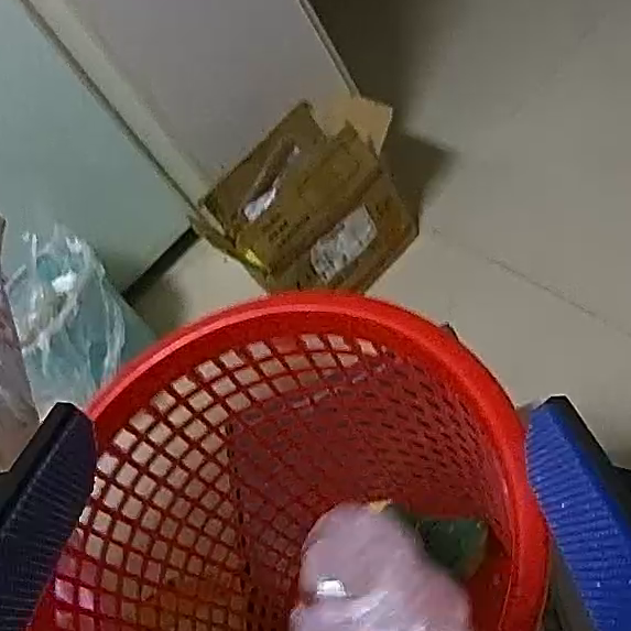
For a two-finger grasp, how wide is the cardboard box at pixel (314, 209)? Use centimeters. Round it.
29
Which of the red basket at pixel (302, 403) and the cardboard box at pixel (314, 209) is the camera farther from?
cardboard box
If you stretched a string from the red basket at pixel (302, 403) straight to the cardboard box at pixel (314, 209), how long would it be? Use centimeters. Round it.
75
